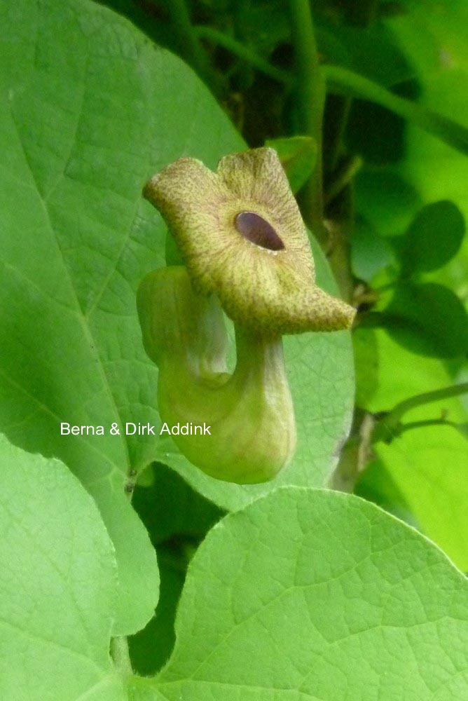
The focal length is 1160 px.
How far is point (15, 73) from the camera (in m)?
0.16
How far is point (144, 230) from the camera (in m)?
0.17
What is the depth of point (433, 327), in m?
0.25
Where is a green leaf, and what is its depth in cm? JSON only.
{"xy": [312, 411], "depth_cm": 18.8}
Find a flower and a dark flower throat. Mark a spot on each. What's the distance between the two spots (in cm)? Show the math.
Flower: pixel (246, 242), depth ≈ 14.1 cm
Dark flower throat: pixel (258, 230), depth ≈ 14.8 cm
Offset across the image ≈ 0.3 cm
Depth offset = 14.8 − 14.1 = 0.7 cm
Distance = √(offset across the image² + depth offset²) = √(0.3² + 0.7²) = 0.8 cm
